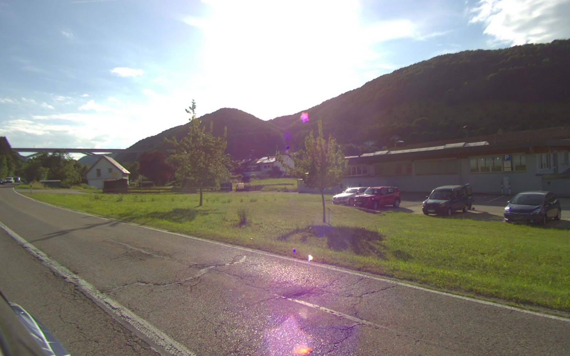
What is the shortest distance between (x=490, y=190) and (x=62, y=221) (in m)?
34.6

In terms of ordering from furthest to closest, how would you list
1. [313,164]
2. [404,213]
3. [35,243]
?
1. [404,213]
2. [313,164]
3. [35,243]

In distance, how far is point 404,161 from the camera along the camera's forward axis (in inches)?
1509

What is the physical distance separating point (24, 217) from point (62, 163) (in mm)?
66087

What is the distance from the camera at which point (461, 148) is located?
32.0 meters

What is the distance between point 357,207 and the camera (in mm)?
23932

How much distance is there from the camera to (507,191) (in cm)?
2928

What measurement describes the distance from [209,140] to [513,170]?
91.7 feet

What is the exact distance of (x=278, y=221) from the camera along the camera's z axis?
12975 millimetres

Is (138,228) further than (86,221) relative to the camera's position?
No

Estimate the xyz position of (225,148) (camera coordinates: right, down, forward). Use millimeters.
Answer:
(-4140, -2012, 21842)

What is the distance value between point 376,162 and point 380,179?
3.13m

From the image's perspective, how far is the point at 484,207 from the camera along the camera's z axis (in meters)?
23.5

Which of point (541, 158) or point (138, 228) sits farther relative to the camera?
point (541, 158)

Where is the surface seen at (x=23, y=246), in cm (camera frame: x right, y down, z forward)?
(-579, 149, 697)

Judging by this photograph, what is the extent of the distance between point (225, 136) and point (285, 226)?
1216 centimetres

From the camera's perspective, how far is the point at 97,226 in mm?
10063

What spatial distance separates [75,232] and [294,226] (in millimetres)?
6657

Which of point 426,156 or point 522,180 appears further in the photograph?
point 426,156

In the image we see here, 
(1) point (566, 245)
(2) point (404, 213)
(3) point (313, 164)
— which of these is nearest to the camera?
(1) point (566, 245)

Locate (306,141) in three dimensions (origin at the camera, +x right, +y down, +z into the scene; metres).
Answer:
(0.96, -1.60, 14.07)

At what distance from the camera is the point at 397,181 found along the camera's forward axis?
3920 cm

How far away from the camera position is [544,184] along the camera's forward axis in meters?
27.8
